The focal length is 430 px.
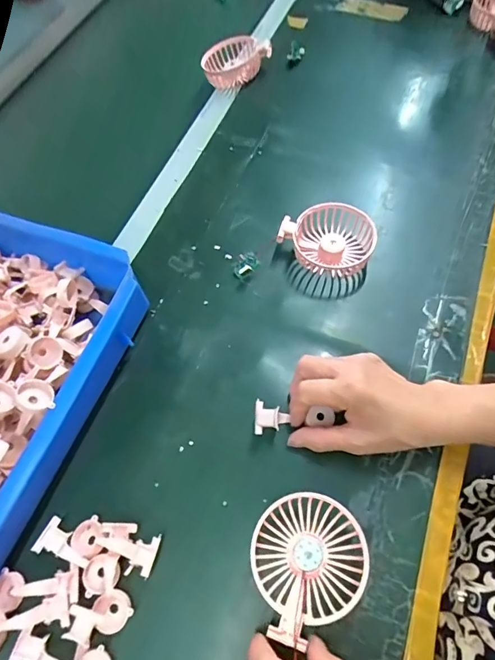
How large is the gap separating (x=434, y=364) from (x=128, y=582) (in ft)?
1.110

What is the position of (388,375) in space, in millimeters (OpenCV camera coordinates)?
(124, 40, 377)

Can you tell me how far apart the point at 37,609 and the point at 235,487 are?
17.9 cm

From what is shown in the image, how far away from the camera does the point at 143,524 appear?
0.374 meters

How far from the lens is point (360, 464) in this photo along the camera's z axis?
39.2cm

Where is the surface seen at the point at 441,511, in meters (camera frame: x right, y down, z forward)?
(0.168, 0.156, 0.369)

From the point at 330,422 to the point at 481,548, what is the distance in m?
0.148

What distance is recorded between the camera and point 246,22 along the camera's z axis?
84.4 cm

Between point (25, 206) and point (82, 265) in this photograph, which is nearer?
point (82, 265)

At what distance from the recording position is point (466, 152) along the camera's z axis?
56.1cm

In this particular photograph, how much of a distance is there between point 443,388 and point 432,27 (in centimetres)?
59.5

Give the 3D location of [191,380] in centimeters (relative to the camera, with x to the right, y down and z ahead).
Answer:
(-5.7, 5.2, 43.5)

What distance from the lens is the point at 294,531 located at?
1.184 feet

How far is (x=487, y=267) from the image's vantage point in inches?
18.72

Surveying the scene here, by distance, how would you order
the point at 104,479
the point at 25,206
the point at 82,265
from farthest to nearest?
the point at 25,206 → the point at 82,265 → the point at 104,479

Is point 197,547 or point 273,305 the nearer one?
point 197,547

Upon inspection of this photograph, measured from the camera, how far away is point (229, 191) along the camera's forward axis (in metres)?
0.554

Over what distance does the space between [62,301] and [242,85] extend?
43.3 centimetres

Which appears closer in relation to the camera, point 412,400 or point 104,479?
point 412,400

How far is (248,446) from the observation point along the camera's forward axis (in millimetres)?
404

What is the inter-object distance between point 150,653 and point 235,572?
0.086 meters

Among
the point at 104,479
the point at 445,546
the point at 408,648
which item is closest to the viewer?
the point at 408,648

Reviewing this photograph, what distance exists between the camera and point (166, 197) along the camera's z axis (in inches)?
21.90
